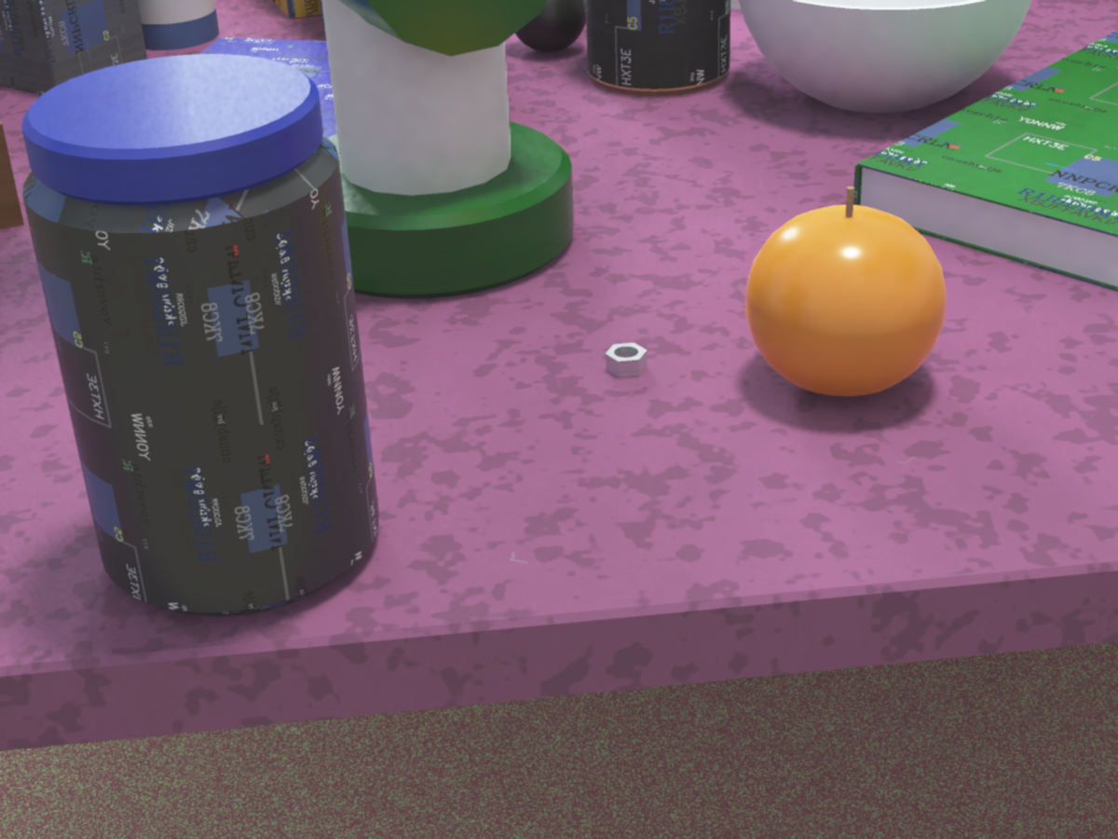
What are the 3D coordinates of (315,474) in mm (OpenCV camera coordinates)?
(-68, 15, 464)

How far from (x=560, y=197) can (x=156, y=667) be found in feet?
0.916

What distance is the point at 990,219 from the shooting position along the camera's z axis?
2.179 feet

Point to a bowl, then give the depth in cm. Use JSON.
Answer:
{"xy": [882, 47], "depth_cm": 75.7}

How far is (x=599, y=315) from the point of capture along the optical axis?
2.084 feet

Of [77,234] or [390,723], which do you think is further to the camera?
[390,723]

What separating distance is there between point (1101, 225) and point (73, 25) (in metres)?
0.534

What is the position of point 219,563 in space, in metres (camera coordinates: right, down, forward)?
(-0.094, 0.040, 0.463)

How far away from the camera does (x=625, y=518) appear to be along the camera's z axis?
0.515 m

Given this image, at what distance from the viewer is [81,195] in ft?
1.364

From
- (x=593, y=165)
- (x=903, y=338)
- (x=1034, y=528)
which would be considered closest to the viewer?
(x=1034, y=528)

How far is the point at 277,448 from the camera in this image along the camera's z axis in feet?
1.482

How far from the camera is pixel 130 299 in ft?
1.387

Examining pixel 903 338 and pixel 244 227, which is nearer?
pixel 244 227

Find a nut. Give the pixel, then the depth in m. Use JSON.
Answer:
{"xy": [626, 360], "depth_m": 0.589}

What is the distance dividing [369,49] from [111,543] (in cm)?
23.9

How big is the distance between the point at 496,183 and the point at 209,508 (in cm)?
24.9

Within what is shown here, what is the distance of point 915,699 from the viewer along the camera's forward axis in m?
1.630

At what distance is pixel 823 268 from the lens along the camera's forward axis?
0.539 meters
